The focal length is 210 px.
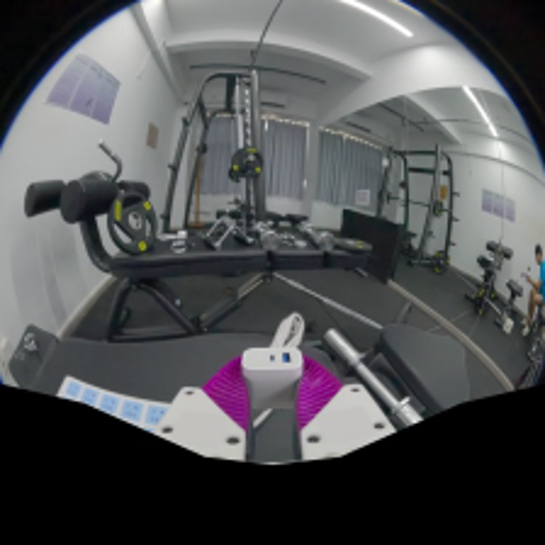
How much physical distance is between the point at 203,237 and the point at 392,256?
1.992m

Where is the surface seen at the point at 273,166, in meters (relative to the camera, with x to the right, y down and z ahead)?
(0.018, -2.214, 4.113)

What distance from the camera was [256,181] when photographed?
1985 millimetres

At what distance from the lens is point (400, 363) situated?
0.390 metres

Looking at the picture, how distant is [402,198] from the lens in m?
4.249

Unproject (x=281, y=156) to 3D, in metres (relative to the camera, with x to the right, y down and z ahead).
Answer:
(0.173, -2.435, 4.060)

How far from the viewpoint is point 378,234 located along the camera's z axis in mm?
2280

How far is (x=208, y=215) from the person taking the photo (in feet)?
13.839

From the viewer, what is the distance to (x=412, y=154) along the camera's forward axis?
3.163 metres

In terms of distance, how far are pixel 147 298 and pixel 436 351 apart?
184.4 cm

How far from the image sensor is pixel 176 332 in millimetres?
1060

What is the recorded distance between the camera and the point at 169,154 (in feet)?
9.847

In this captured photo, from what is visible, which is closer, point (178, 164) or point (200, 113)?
point (178, 164)

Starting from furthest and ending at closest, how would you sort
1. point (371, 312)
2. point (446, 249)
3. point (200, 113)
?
point (446, 249), point (200, 113), point (371, 312)

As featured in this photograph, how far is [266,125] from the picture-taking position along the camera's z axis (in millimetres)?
3722

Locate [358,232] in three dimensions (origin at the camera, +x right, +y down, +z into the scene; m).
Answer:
(1.144, -0.524, 2.644)

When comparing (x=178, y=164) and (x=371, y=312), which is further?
(x=178, y=164)

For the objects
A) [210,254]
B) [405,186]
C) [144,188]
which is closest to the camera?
[210,254]

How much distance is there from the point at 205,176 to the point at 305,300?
350.2 centimetres

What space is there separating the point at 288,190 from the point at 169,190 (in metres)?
3.004

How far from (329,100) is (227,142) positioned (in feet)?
7.321

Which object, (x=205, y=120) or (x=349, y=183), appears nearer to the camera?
(x=205, y=120)

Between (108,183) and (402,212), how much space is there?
18.291 ft
